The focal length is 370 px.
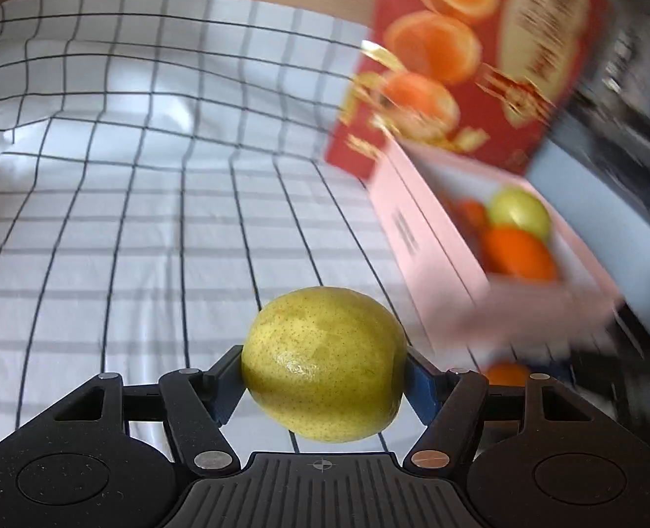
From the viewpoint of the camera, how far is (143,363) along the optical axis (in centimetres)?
16.9

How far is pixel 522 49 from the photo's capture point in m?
0.299

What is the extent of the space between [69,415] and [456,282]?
8.62 inches

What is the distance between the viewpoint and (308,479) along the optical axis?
0.056 meters

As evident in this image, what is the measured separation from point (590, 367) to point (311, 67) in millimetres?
391

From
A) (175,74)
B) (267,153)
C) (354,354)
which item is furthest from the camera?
(267,153)

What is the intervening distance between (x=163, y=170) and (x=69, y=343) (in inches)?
7.67

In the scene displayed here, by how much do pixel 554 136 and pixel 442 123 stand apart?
0.248 metres

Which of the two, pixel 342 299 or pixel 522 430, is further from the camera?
pixel 342 299

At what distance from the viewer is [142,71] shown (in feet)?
0.905

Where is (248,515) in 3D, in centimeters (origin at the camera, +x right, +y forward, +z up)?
(-1.2, 4.7, -4.0)

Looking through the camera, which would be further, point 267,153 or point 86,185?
point 267,153

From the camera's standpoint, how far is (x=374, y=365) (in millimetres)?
113

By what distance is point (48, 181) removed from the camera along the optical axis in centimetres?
24.6

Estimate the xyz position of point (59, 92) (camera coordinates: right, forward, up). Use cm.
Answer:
(-25.3, 25.5, 16.4)

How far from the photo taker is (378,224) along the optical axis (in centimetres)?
34.1

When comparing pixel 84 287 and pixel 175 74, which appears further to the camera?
pixel 175 74

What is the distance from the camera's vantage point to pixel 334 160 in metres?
0.404

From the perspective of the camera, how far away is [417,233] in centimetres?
27.9

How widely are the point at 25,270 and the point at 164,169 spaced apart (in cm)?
16.3

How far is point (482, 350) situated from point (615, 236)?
251mm

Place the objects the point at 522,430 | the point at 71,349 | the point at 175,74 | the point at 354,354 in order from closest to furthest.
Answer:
the point at 522,430 → the point at 354,354 → the point at 71,349 → the point at 175,74

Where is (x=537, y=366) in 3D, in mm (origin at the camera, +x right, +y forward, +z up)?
(171, 252, -82)
